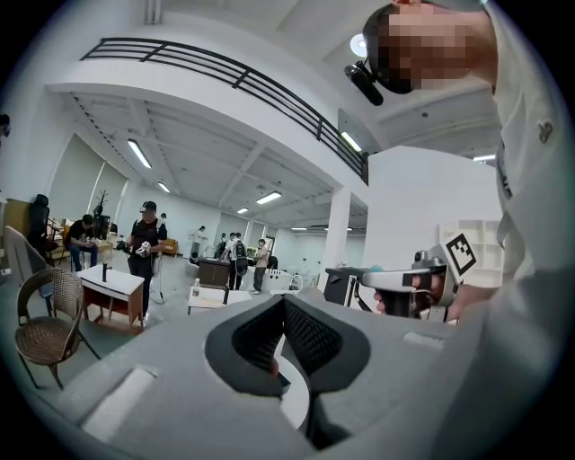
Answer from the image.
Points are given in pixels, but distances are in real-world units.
The spot at pixel (383, 285) is how far from the spot at pixel (216, 243)? Round it. Spell it out. nineteen feet
The spot at pixel (312, 117) is how far from the spot at pixel (179, 265)? Round it. Spell it out. nineteen feet
The spot at pixel (322, 296) is how far from the spot at pixel (386, 253)? Round it. Spell it out. six feet
When you look at this photo, can you tell me which of the two, the spot at pixel (334, 130) or the spot at pixel (312, 117), is positioned farther away from the camera that took it? the spot at pixel (334, 130)
Depth estimate for the spot at pixel (386, 253), please. Round it. Spell it out. eight feet
Estimate the distance between the camera and the spot at pixel (179, 265). Round it. Spell it out. thirteen feet
depth of the spot at pixel (216, 243)
Round it. Spell it out. seventeen feet
